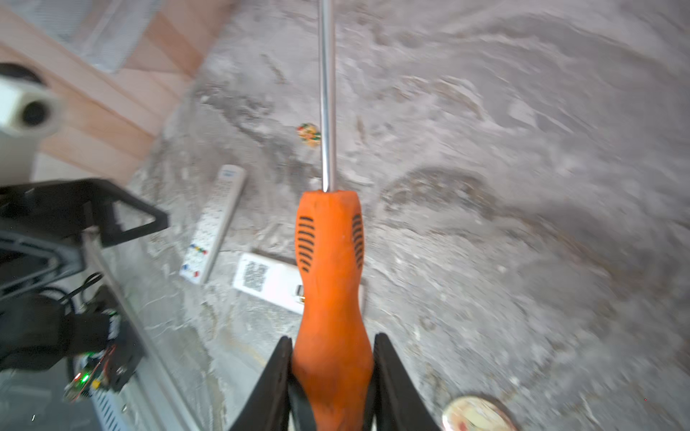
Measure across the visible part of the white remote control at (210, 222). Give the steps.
Real size ≈ 5.0 cm
Edges: (199, 218), (227, 229)
Size in pixels = √((227 − 199)² + (229 − 218)²) = 30 px
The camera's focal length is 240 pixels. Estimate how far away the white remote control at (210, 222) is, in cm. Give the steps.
Depth = focal length × real size ÷ size in pixels = 240 × 5.0 ÷ 30 = 40.0 cm
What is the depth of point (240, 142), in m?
0.448
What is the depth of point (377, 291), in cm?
26.7
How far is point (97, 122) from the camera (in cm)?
55.5
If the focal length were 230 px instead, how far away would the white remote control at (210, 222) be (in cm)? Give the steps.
Depth = focal length × real size ÷ size in pixels = 230 × 5.0 ÷ 30 = 38.3 cm
